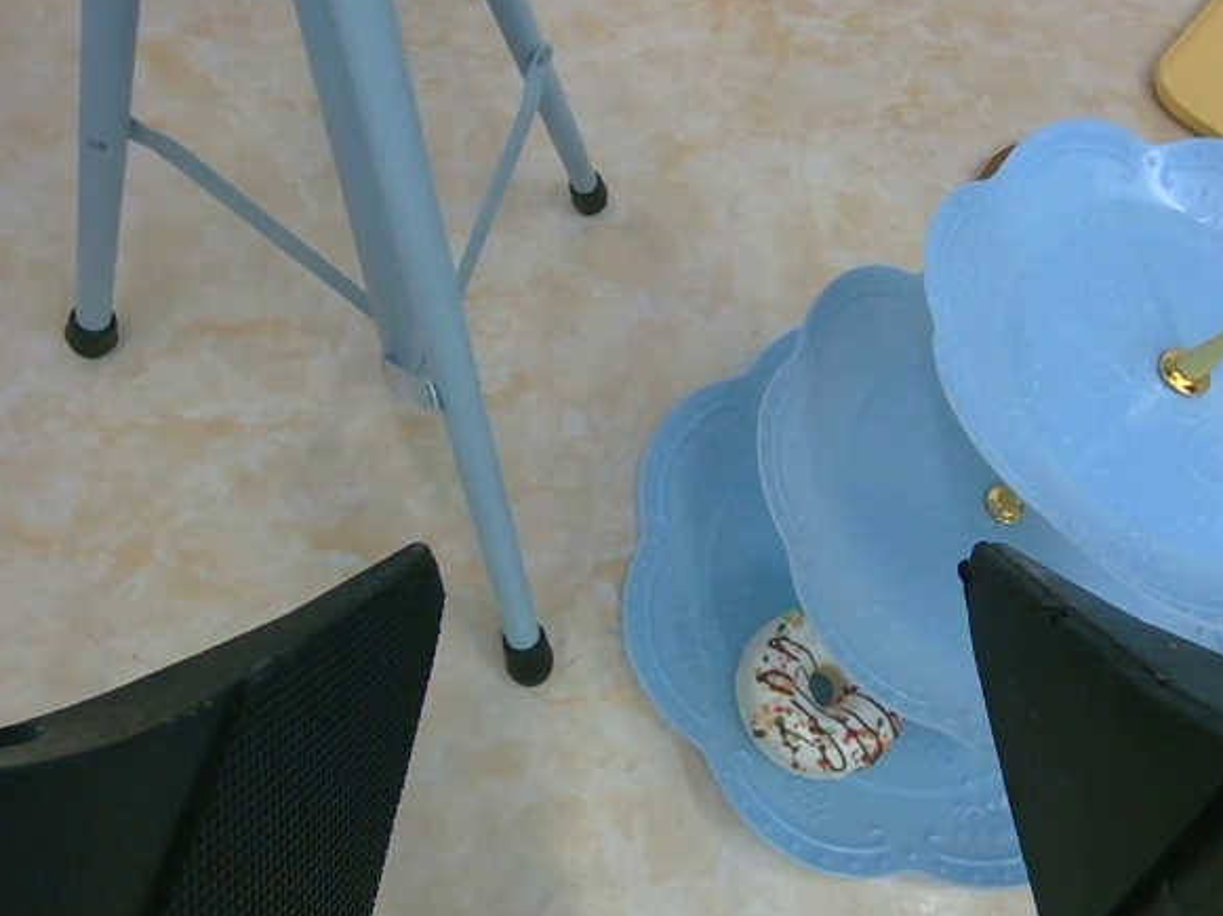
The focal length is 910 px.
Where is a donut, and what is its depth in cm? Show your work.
Pixel: (821, 727)
Endpoints: (748, 644), (862, 768)
Size in the image = √((862 − 748)² + (768 − 644)²) = 168 px
Real size ≈ 6.6 cm
Distance = focal length × real size ÷ size in the image = 910 × 6.6 ÷ 168 = 35.8 cm
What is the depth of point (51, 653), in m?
0.354
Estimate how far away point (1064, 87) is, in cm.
59.8
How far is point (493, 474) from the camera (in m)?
0.294
